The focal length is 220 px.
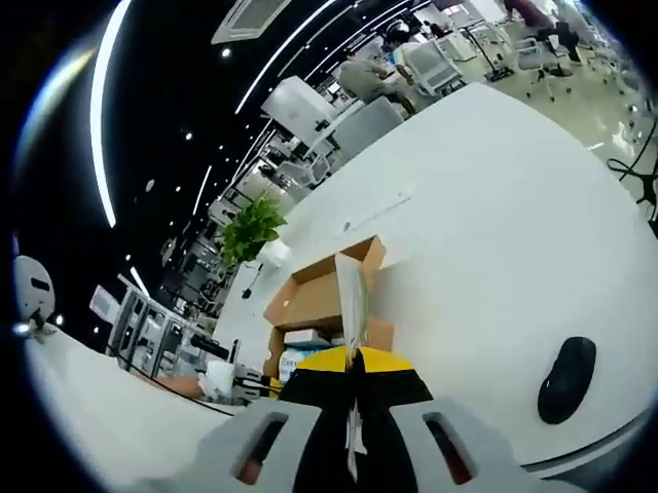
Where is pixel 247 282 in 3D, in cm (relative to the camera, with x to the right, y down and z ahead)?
(-69.0, 21.9, 139.5)

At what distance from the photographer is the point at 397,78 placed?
6.665 ft

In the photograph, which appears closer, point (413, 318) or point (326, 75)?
point (413, 318)

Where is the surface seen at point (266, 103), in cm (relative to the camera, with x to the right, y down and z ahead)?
(-206.3, -387.4, 439.6)

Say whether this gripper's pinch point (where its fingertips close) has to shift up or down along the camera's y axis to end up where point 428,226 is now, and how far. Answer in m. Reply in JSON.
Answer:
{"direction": "up", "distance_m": 0.109}

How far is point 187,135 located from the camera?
8.544 ft

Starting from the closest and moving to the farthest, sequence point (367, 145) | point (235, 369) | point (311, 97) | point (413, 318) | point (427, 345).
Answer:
point (427, 345), point (413, 318), point (235, 369), point (367, 145), point (311, 97)

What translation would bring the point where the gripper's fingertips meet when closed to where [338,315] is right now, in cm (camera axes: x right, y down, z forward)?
(-2.3, 5.3, 22.7)

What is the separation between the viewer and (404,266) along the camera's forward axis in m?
0.432

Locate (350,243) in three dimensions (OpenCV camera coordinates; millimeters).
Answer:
(12, -23, 645)

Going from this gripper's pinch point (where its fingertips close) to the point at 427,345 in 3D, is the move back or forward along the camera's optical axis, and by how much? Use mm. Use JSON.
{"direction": "forward", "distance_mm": 171}

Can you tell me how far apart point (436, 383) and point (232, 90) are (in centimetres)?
488.2

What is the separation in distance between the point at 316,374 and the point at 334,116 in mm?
5834

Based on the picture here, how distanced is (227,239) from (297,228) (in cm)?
39.2

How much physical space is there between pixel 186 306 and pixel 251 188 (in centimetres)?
316.7

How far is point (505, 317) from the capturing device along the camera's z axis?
0.228 metres

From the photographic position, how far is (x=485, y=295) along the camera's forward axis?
27.0 cm

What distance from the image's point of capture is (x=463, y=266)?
1.074 ft

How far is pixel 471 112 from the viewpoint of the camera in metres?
0.531

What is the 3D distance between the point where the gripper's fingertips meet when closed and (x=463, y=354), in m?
0.213

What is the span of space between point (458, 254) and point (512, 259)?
10.5cm

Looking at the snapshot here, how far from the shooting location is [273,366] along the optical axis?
1.486ft

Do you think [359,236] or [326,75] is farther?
[326,75]

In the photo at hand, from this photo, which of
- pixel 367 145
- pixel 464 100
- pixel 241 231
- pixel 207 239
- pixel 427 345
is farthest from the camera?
pixel 207 239

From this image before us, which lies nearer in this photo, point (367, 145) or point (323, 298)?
point (323, 298)

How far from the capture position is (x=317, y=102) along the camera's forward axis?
4.447 meters

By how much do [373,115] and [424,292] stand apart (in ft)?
3.827
